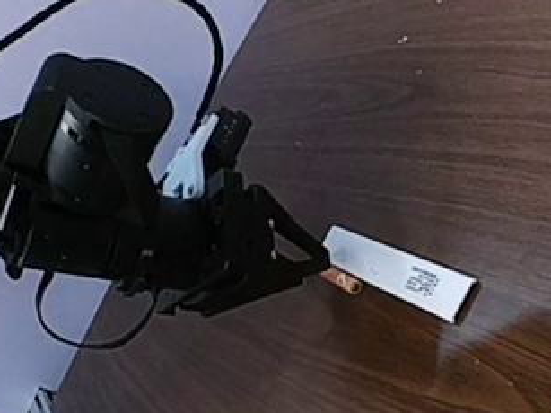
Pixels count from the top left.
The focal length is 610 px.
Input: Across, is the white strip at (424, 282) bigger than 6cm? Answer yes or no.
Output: No
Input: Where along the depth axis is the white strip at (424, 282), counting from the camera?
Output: 36.9cm
